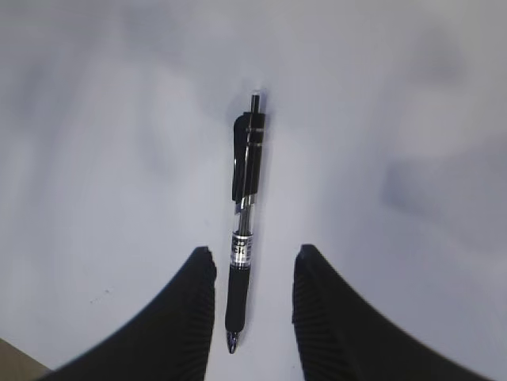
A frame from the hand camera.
The pen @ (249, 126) is at a depth of 19.9 cm.
To bring the jaws onto the pen vertically in the wrist view, the gripper should travel 1.4 cm up.
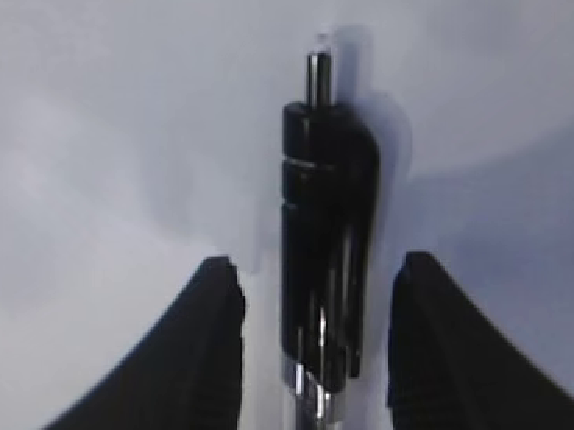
The pen @ (329, 147) is at a depth of 12.1 cm.
To bring the jaws onto the pen @ (329, 147) vertically in the wrist view, the gripper should travel 1.9 cm up.
